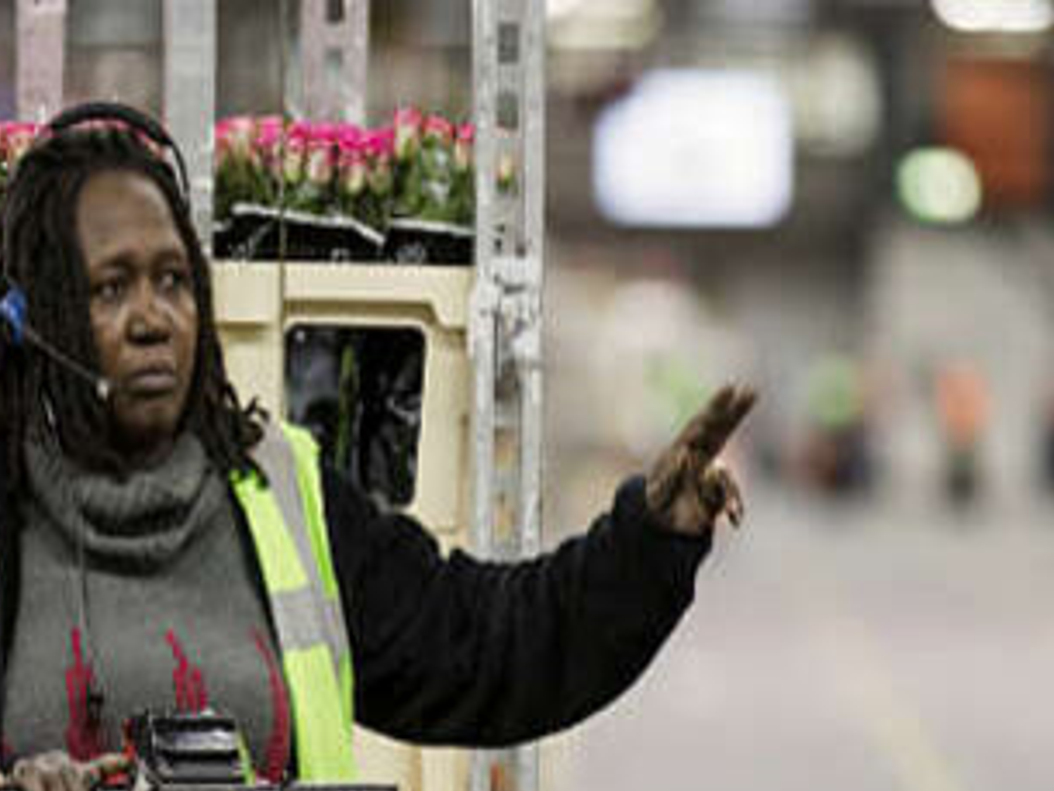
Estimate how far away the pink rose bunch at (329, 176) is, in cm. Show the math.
Opposite edges: (215, 169), (473, 169)
True size ≈ 30.6 cm
Apparent size = 473 - 215 = 258 px
Focal length ≈ 12380 px
Depth = focal length · true size / apparent size = 12380 · 30.6 / 258 = 1468.3 cm
